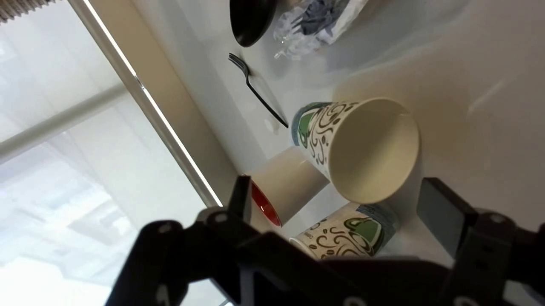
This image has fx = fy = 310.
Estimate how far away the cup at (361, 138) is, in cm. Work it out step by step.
Physical span ≈ 9.8 cm
Endpoints: (327, 102), (403, 184)
Span in the image = √((403 − 327)² + (184 − 102)²) = 112 px
Distance = focal length × physical span ÷ span in the image = 310 × 9.8 ÷ 112 = 27.1 cm
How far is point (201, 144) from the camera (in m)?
1.058
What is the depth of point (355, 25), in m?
0.254
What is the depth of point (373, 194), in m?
0.268
